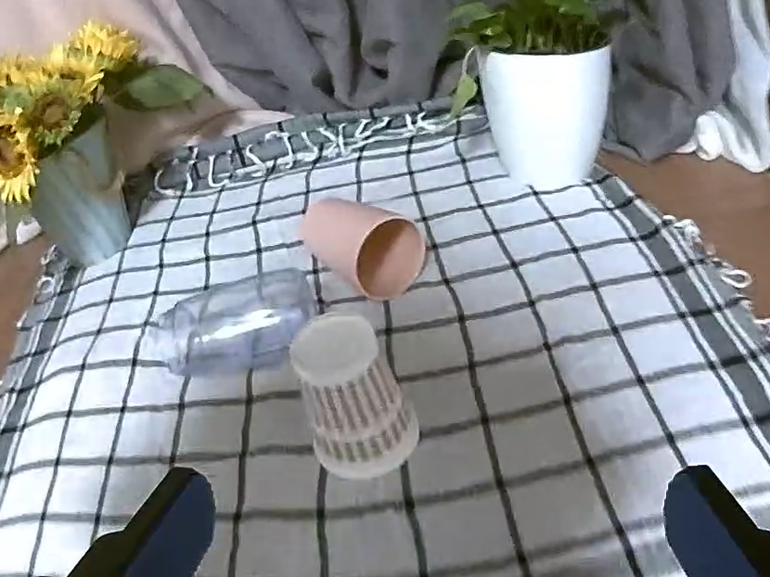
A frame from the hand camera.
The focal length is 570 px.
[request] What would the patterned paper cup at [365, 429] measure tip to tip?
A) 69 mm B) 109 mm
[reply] B) 109 mm
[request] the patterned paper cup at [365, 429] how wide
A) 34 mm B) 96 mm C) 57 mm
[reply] C) 57 mm
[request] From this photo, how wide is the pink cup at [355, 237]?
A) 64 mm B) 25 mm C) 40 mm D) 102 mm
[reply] A) 64 mm
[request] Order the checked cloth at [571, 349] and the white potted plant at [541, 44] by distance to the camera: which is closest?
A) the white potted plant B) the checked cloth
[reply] B) the checked cloth
